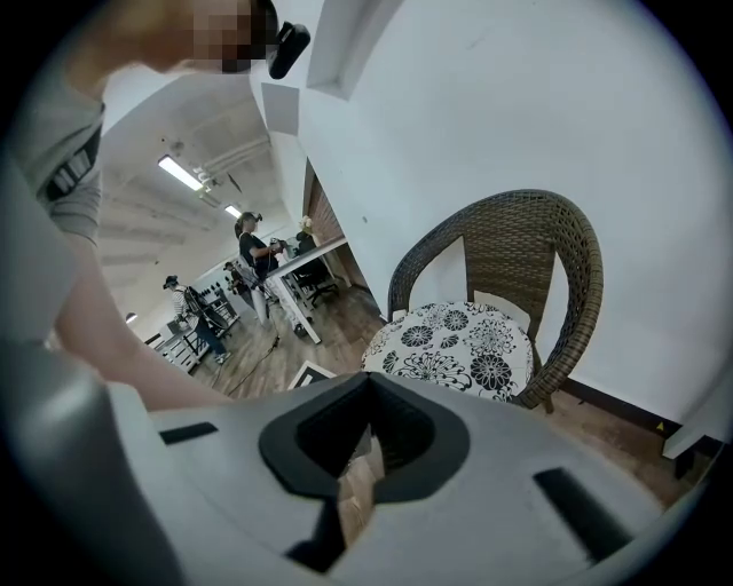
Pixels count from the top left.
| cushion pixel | x=454, y=342 |
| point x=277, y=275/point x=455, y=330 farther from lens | point x=277, y=275 |
